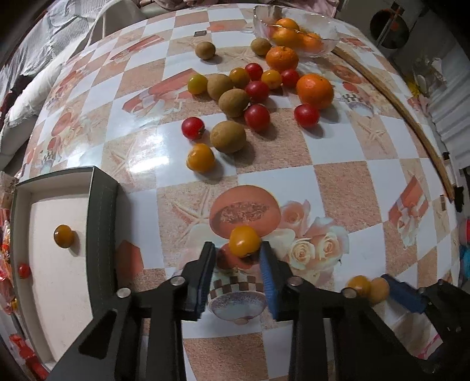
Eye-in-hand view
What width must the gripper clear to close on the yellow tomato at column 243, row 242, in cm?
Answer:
2.1
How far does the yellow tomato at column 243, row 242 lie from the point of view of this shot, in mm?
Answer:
114
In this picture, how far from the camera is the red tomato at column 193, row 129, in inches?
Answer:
5.2
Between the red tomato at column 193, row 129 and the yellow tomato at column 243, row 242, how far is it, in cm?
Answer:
9.4
